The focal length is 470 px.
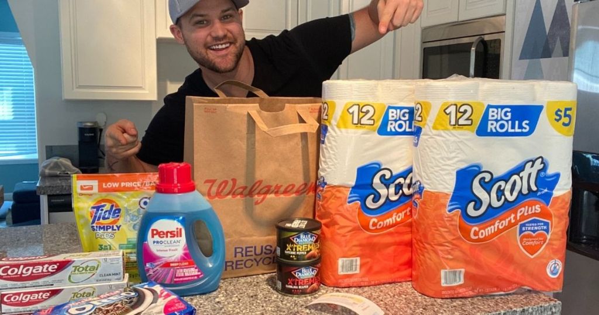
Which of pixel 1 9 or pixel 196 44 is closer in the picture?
pixel 196 44

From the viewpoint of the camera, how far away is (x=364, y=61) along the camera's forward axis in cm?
281

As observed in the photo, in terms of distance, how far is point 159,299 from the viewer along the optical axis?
0.60 meters

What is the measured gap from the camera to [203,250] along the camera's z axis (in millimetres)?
748

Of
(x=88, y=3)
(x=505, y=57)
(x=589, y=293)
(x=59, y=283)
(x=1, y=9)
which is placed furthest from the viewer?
(x=1, y=9)

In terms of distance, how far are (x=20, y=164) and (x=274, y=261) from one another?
519cm

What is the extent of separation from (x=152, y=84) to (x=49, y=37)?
845mm

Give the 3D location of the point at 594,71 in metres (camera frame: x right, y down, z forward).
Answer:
(0.87, -0.25, 1.40)

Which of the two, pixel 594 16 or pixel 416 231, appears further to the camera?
pixel 594 16

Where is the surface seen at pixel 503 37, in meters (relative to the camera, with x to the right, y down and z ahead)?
(0.90, -0.53, 2.08)

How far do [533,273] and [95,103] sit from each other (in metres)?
2.96

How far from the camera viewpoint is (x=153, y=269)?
2.26ft

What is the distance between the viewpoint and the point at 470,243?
0.73 meters

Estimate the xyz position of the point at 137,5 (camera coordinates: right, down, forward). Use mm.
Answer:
(-935, -874, 2711)

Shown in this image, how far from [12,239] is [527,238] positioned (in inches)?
39.9

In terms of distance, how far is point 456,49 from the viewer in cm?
234

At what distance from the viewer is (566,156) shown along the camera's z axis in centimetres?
75

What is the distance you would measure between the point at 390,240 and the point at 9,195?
5.25 m

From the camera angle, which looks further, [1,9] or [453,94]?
[1,9]

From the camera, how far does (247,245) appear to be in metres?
0.79

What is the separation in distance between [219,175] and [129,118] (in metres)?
2.67

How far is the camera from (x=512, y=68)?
205 centimetres

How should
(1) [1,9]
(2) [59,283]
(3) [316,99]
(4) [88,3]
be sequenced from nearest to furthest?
1. (2) [59,283]
2. (3) [316,99]
3. (4) [88,3]
4. (1) [1,9]
